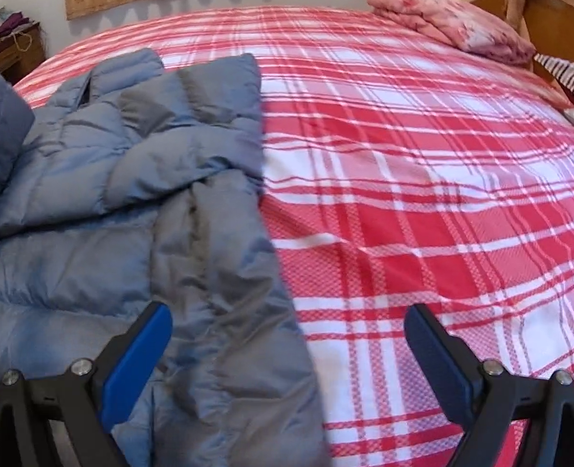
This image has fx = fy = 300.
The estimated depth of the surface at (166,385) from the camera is 109 mm.
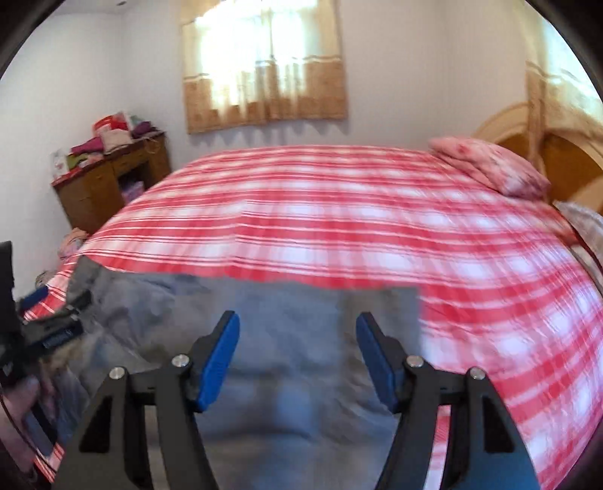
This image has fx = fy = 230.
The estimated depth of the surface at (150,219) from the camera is 547 mm.
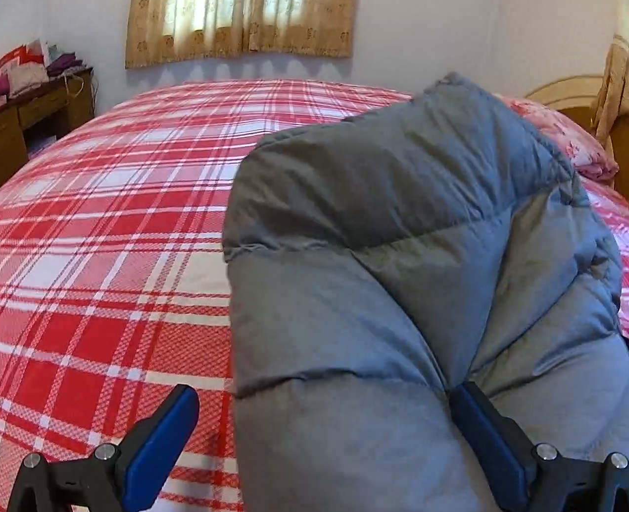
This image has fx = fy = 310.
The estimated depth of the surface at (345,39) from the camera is 1435 mm.
